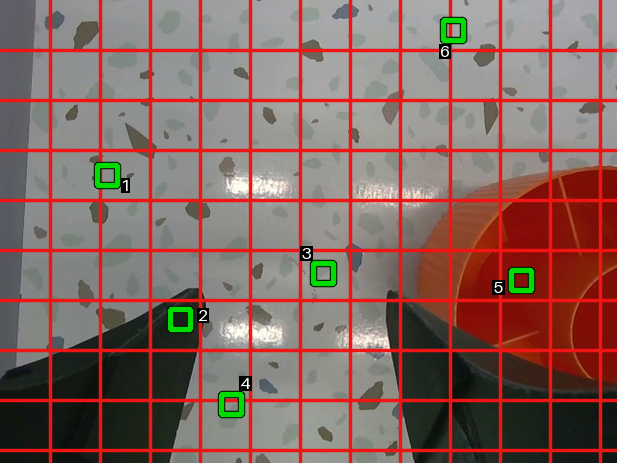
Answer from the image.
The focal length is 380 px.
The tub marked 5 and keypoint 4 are 22 centimeters apart.
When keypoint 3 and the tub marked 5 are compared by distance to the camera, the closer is the tub marked 5.
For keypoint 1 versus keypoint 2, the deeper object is keypoint 1.
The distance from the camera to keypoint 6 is 28 centimeters.
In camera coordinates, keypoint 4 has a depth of 29 centimeters.
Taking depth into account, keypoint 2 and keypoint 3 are 17 centimeters apart.
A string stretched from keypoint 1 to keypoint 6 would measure 28 centimeters.
